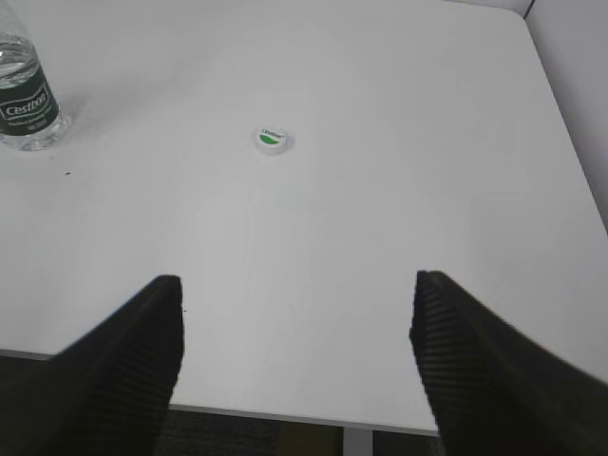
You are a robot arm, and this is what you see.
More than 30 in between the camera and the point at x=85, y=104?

No

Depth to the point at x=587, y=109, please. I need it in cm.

53 cm

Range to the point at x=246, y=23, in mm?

587 mm

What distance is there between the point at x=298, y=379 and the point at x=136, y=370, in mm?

265 mm

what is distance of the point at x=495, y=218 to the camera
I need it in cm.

44 cm

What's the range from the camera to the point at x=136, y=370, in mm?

90 mm

